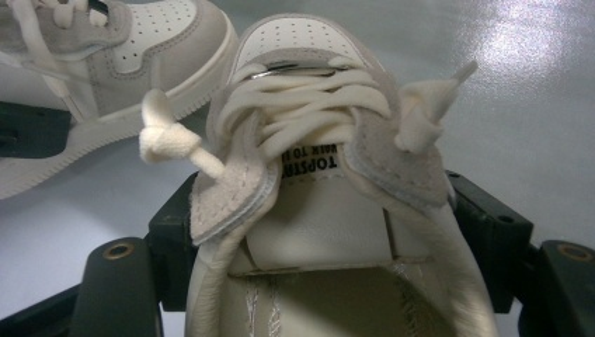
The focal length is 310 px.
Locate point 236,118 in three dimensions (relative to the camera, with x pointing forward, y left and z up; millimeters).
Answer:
(67, 13, 11)

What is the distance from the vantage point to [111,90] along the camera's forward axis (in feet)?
0.443

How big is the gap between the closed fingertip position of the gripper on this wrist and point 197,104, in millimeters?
93

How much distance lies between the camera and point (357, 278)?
0.072m

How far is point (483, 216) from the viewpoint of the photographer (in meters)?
0.071

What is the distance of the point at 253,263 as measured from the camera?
66mm

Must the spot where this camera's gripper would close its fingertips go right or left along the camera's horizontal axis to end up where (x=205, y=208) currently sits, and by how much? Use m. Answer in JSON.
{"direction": "left", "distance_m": 0.027}

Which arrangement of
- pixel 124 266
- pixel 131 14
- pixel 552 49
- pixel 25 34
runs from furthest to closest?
pixel 552 49 > pixel 131 14 > pixel 25 34 > pixel 124 266

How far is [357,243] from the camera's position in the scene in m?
0.063

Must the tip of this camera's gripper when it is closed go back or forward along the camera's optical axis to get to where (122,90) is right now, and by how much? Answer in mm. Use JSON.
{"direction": "forward", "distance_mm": 25}

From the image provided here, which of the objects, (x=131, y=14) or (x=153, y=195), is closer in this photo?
(x=131, y=14)

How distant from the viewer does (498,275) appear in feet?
0.227

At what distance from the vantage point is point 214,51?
6.30 inches

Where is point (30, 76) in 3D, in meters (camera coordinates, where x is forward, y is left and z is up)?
(0.118, 0.104, 0.036)

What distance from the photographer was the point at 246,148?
63mm

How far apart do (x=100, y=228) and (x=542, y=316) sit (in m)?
0.188

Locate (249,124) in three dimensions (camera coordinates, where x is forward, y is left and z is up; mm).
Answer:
(66, 10, 9)

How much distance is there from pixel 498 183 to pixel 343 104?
12.6cm

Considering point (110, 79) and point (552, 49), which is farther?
point (552, 49)

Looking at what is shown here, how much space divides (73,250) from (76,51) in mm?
103

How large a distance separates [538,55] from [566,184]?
9.0 centimetres

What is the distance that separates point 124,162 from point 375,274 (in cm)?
17.0

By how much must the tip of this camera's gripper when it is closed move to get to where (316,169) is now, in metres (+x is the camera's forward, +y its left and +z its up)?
(-0.045, 0.005, 0.006)

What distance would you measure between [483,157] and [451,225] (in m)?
0.119

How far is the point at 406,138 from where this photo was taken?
0.200 ft

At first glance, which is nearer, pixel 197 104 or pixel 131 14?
pixel 131 14

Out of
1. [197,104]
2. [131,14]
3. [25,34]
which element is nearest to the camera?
[25,34]
